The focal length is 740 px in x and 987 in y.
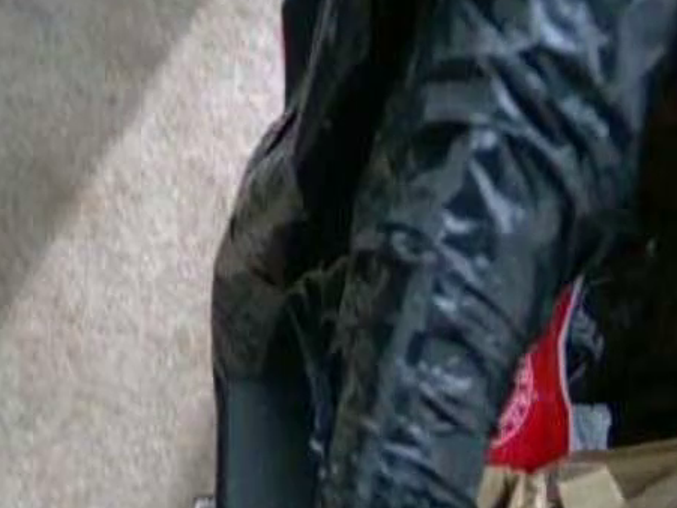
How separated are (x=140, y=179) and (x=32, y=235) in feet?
0.325

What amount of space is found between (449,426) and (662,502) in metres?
0.186

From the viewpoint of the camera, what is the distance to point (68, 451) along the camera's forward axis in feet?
1.472

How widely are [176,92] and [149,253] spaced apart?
153 mm

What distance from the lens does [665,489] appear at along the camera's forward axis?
24.0 centimetres

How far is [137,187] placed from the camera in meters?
0.591

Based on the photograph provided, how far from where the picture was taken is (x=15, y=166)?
56.3 centimetres

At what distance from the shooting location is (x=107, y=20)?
2.269 ft

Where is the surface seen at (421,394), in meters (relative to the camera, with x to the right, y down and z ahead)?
(0.009, 0.012, 0.081)

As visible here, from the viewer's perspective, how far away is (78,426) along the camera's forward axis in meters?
0.460

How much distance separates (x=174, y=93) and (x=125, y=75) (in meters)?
0.046

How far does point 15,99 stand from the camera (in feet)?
1.974

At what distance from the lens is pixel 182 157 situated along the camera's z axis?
626 mm

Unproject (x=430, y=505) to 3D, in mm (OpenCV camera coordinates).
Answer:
(10, 21, 81)
